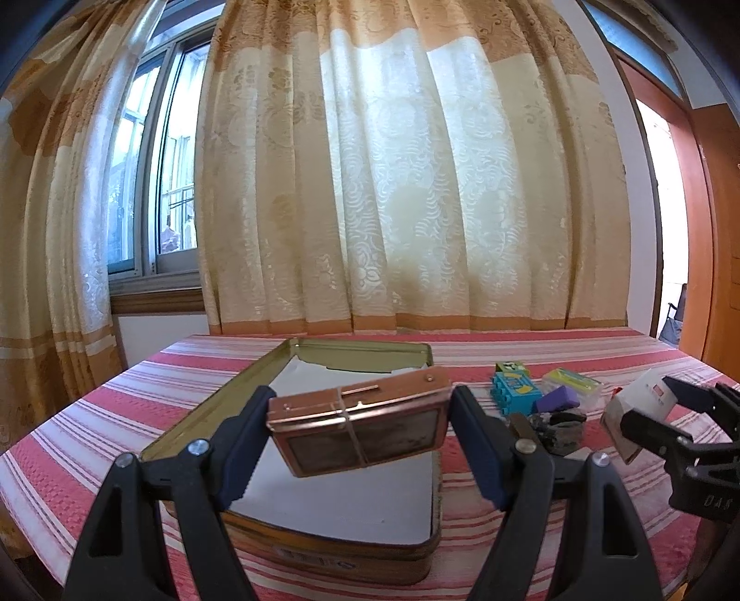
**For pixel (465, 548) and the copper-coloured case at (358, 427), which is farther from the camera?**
pixel (465, 548)

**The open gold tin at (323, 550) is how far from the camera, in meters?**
0.098 m

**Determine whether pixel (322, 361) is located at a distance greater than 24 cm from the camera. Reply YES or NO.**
YES

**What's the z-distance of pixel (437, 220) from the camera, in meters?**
0.507 m

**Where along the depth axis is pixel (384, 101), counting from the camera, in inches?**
19.3 in

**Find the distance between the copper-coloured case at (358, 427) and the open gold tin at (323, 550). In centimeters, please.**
7.2 cm

